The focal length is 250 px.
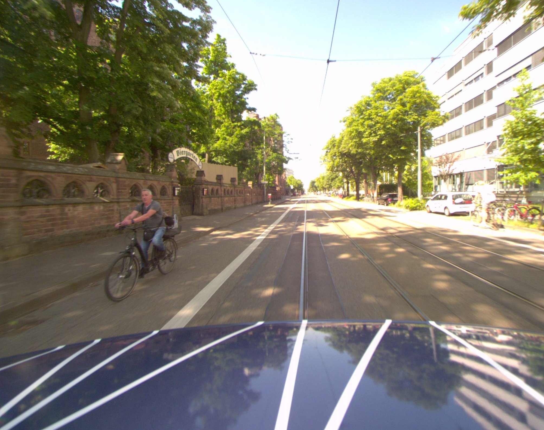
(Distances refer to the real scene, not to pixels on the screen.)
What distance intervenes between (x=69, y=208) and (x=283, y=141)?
40.5 m

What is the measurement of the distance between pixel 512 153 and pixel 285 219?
1186 centimetres

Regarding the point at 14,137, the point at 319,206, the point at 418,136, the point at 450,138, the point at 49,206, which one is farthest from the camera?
the point at 450,138

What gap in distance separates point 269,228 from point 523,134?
37.1ft

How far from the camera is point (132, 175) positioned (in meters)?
10.4

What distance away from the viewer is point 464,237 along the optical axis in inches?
323

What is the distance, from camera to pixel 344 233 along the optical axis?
31.2ft

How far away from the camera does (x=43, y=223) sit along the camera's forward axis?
7.19 m

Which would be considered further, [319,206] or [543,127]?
[319,206]

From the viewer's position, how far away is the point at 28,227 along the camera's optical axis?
6.87 m

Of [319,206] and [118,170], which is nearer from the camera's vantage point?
[118,170]

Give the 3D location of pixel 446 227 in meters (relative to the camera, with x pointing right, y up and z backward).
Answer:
(7.92, -0.61, -10.25)

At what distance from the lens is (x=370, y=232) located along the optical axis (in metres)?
9.45

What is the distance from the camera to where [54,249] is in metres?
7.41

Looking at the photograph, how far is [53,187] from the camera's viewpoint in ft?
24.3

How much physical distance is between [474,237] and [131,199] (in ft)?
42.3

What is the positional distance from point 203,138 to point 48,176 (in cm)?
1577

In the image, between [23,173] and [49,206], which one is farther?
[49,206]

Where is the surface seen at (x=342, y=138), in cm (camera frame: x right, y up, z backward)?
(1063, 1121, -3479)

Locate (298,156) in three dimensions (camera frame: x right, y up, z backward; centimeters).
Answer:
(521, 1065, -4449)

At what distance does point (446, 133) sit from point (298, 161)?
24689 mm

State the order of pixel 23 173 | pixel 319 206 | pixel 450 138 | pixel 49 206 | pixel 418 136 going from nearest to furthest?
pixel 23 173, pixel 49 206, pixel 418 136, pixel 319 206, pixel 450 138

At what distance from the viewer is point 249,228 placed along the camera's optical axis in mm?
12471
